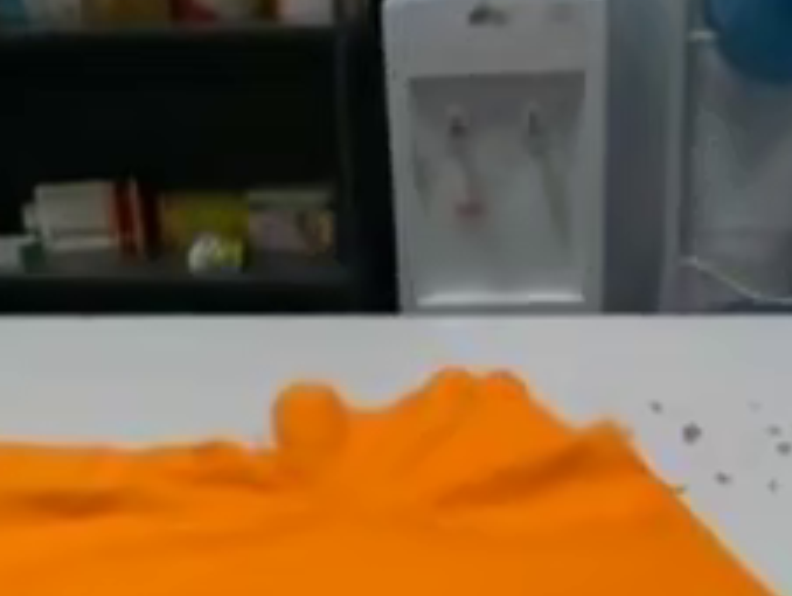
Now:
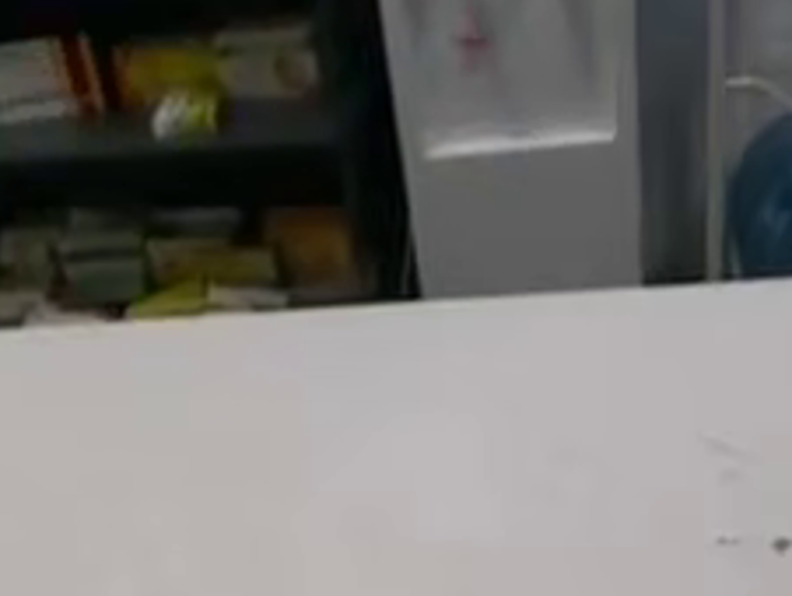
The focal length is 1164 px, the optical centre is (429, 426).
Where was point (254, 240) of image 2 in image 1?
hidden
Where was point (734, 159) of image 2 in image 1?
hidden
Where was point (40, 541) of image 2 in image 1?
[150, 416]
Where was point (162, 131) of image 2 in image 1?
[196, 264]
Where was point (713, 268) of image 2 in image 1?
hidden
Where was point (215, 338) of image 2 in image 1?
[267, 327]
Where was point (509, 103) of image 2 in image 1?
[494, 263]
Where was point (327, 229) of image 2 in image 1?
hidden
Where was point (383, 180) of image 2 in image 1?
hidden
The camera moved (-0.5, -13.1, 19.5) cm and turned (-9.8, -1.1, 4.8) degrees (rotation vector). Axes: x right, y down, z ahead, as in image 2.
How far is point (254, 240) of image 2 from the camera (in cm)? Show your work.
Match in image 1: hidden, so can't triangulate
Estimated depth ~ 186.2 cm
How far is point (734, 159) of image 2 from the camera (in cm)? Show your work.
Match in image 1: hidden, so can't triangulate
Estimated depth ~ 159.1 cm
